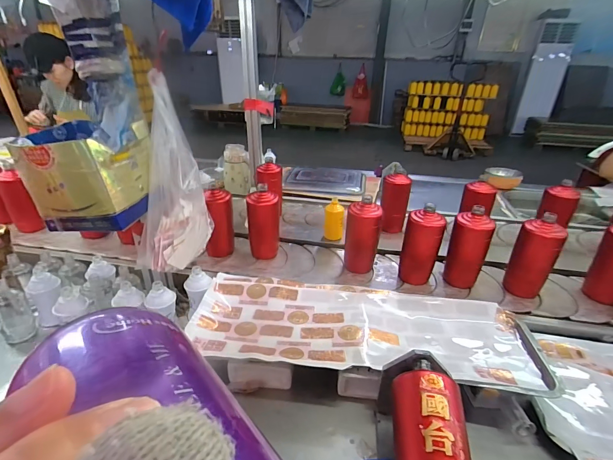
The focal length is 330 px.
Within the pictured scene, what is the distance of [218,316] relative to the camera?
2.084 feet

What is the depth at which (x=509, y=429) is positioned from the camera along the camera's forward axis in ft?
1.627

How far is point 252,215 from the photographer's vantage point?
822 millimetres

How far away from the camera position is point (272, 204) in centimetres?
81.5

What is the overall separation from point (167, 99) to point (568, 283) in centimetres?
97.5

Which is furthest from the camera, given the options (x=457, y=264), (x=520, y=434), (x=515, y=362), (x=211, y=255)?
(x=211, y=255)

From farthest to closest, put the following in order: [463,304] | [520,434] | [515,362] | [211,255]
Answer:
1. [211,255]
2. [463,304]
3. [515,362]
4. [520,434]

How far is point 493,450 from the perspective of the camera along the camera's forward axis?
1.543 feet

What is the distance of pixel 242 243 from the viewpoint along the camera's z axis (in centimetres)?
95.1

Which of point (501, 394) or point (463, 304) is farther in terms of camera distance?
point (463, 304)

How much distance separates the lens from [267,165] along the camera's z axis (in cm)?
102.5

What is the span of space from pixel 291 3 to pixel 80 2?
0.665m

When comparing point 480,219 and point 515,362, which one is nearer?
point 515,362

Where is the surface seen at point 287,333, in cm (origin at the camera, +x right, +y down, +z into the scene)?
(-3.5, 18.9, 60.2)

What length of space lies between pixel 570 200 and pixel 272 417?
0.924m

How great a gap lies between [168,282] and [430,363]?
0.543 meters

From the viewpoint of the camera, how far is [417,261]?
0.766 meters

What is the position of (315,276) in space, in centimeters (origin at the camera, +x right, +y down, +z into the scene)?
(2.2, 11.5, 80.8)

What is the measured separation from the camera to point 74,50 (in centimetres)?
44.4

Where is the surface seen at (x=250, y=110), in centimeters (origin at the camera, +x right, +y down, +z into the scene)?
(-19.7, -41.8, 115.5)

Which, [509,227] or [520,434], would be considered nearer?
[520,434]

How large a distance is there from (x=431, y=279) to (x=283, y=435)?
1.703 ft

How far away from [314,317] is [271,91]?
0.888m
